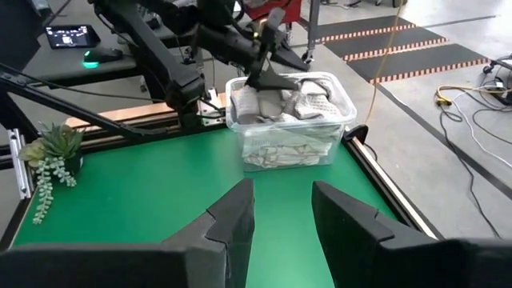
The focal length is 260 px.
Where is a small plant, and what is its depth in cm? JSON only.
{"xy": [49, 153], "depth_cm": 54.4}
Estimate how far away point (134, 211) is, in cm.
52.7
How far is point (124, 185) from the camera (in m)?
0.576
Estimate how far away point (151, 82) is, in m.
0.875
